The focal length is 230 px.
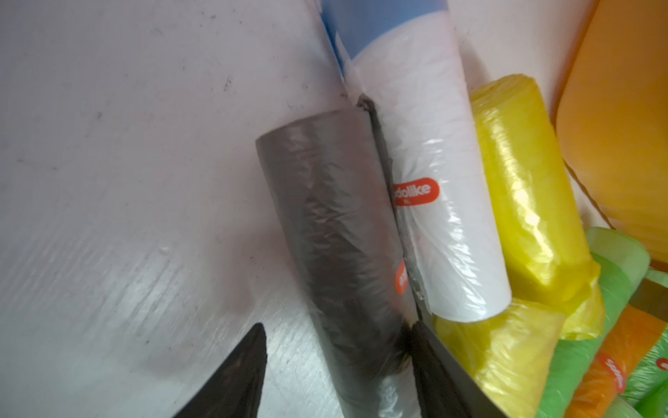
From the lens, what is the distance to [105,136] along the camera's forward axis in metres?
0.084

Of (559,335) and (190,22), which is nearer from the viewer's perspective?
(190,22)

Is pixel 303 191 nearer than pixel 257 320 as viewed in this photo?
Yes

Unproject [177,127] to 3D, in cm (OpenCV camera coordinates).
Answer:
(-6.2, -2.9, 9.2)

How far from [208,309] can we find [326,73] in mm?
114

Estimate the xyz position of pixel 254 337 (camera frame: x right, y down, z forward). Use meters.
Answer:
(-0.029, 0.045, 0.085)

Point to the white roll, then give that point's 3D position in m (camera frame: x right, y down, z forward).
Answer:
[433,182], at (0.040, -0.009, 0.094)

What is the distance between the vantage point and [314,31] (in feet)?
0.354

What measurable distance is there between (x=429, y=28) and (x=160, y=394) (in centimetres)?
17.1

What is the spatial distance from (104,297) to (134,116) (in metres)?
0.064

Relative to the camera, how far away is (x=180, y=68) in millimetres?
90

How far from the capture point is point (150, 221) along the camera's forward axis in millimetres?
91

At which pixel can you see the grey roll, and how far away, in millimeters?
(324, 217), 76 millimeters

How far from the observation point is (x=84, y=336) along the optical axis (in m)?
0.087

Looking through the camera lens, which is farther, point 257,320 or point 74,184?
point 257,320

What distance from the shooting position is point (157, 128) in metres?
0.089

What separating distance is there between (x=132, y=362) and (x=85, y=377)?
0.014 meters

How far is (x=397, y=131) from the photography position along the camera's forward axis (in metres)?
0.094

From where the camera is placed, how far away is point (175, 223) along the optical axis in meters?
0.094
